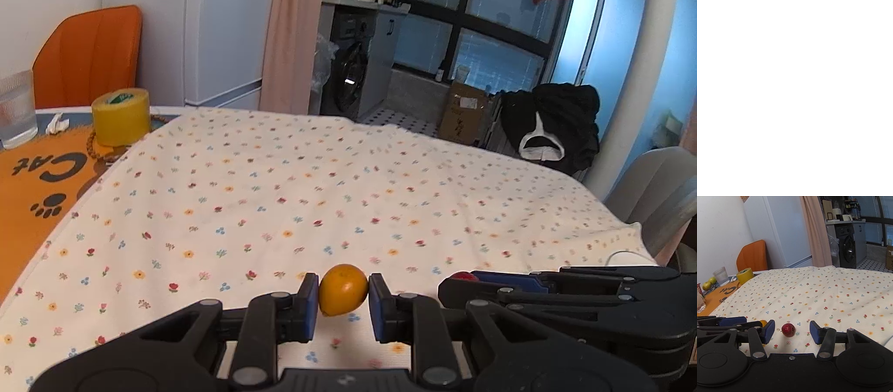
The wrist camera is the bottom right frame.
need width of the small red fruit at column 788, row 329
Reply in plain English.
0.024 meters wide.
